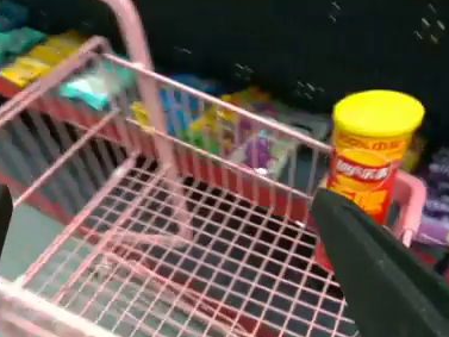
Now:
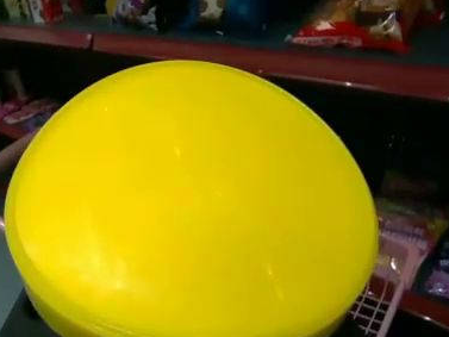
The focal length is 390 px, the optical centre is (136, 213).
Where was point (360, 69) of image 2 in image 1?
out of view
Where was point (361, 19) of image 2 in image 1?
out of view
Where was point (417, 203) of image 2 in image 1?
hidden
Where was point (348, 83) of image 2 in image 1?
out of view
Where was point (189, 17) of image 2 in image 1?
out of view
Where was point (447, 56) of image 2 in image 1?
out of view
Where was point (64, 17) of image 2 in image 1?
out of view
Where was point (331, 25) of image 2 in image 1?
out of view
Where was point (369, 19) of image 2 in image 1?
out of view
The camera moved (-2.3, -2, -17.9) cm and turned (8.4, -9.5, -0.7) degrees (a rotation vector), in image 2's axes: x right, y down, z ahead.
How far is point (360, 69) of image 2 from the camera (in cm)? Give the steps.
In image 1: out of view, so can't triangulate
Depth ~ 55.7 cm
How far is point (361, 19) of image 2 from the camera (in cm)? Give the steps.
In image 1: out of view, so can't triangulate
Depth ~ 57.2 cm
